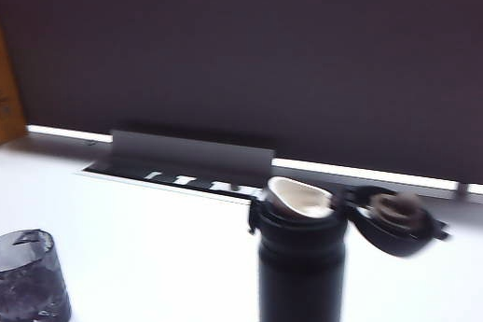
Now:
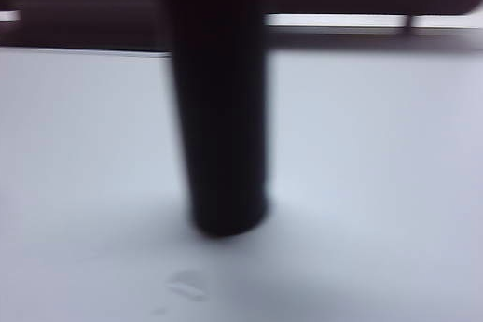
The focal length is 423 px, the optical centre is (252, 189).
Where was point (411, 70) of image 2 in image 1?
[464, 248]
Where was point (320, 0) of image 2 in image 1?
[379, 161]
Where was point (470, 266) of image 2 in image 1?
out of view
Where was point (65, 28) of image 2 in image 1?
[152, 158]
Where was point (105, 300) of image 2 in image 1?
out of view
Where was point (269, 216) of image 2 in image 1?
out of view
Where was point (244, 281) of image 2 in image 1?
out of view
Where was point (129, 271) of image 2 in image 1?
out of view
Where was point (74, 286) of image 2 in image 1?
out of view
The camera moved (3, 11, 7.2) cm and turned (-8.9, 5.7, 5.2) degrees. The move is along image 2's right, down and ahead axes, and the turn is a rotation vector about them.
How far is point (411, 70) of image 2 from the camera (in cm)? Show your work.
Match in image 1: (464, 248)
Lens distortion: small
With the camera's turn undone = (464, 248) rotated by (8.9, -5.7, -5.2) degrees = (414, 164)
Parallax in y = 164 - 70 = 94 px
Pixels from centre = 164 - 189 = -25 px
Depth = (focal length × move down - pixels from centre × move ahead) / parallax = (423 × 11 - (-25) × 7.2) / 94 = (4653 - (-180)) / 94 = 4833 / 94 = 51.4 cm
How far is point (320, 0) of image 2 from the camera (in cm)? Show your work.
Match in image 1: (379, 161)
Lens distortion: small
With the camera's turn undone = (379, 161) rotated by (8.9, -5.7, -5.2) degrees = (331, 86)
Parallax in y = 86 - 0 = 86 px
Pixels from centre = 86 - 189 = -103 px
Depth = (focal length × move down - pixels from centre × move ahead) / parallax = (423 × 11 - (-103) × 7.2) / 86 = (4653 - (-741.6)) / 86 = 5394.6 / 86 = 62.7 cm
